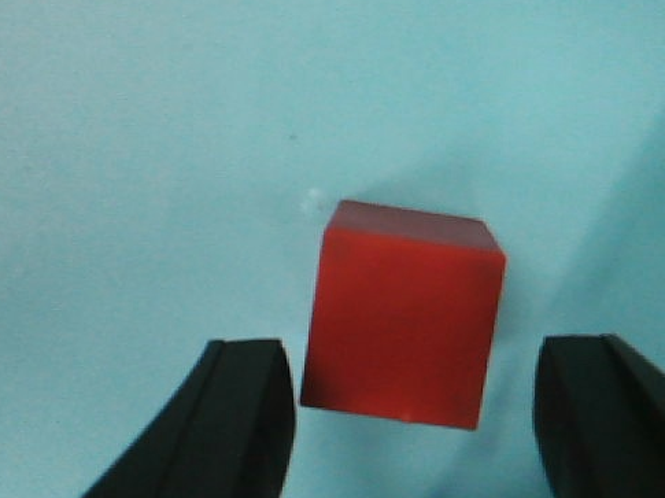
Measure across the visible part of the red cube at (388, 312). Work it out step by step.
Real size ≈ 3.5 cm
Edge pixels: (314, 301), (494, 328)
Size in the image = sqrt((494 - 314)^2 + (328 - 301)^2) = 182 px
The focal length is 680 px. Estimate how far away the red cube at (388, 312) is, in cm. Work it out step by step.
Distance = focal length * real size / size in the image = 680 * 3.5 / 182 = 13.1 cm
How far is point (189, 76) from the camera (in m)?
0.162
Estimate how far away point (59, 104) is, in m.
0.163
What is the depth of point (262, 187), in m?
0.165
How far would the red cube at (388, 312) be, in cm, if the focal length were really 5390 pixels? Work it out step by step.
Distance = focal length * real size / size in the image = 5390 * 3.5 / 182 = 103.7 cm
